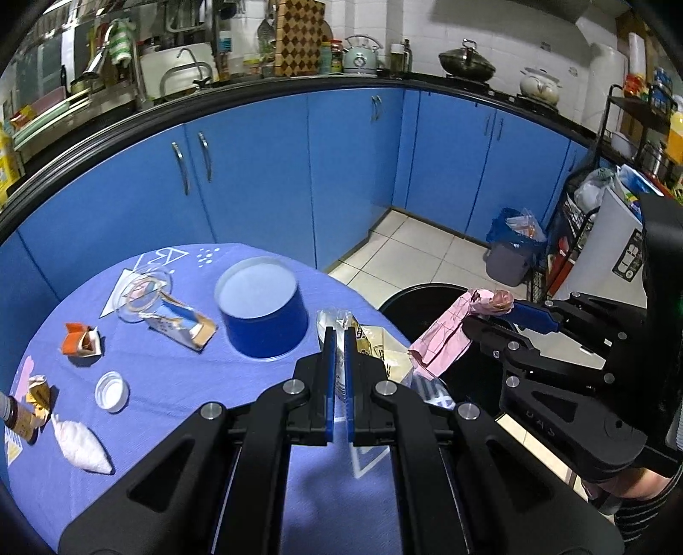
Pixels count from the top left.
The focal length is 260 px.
| estimated depth of the spot at x=526, y=351 | 11.0 cm |
| distance to the spot at x=182, y=78 minus distance to the spot at x=308, y=461 | 44.6 cm |
| range delta the spot at x=417, y=223 minus the spot at x=519, y=290 | 37.8 cm |
